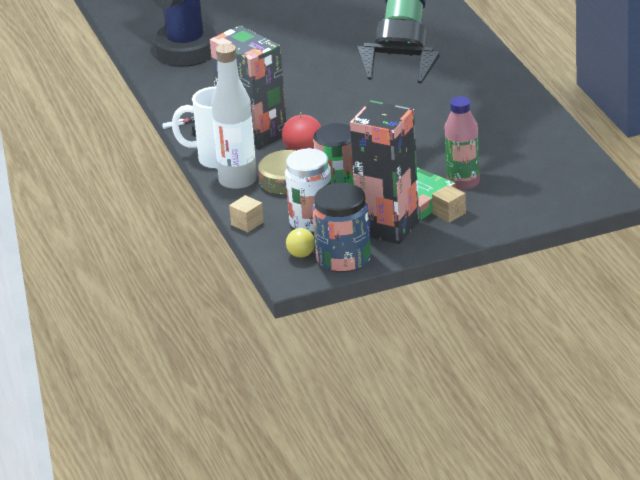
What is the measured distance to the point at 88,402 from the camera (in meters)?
5.013

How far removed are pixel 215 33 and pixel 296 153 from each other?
570 mm

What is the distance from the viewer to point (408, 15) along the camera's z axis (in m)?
3.852

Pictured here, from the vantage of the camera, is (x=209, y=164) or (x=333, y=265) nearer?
(x=333, y=265)

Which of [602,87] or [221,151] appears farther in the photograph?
[602,87]

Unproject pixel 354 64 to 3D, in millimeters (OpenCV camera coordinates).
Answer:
(58, -294, 4207)

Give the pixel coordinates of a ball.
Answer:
(300, 242)

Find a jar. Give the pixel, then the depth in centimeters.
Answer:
(305, 185), 372.6 centimeters

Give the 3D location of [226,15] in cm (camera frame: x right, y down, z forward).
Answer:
(-16.3, -39.1, 438.4)

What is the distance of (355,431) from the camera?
4.879m

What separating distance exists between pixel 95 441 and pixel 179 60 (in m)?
0.990

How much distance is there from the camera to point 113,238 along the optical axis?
5518mm

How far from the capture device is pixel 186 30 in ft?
13.852

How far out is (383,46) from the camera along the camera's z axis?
3.854 meters

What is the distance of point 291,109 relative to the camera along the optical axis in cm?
409.4

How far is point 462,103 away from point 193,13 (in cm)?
62.3

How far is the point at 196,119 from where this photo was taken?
3924mm

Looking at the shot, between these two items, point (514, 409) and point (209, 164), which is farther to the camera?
point (514, 409)

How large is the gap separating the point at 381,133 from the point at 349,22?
0.726 metres
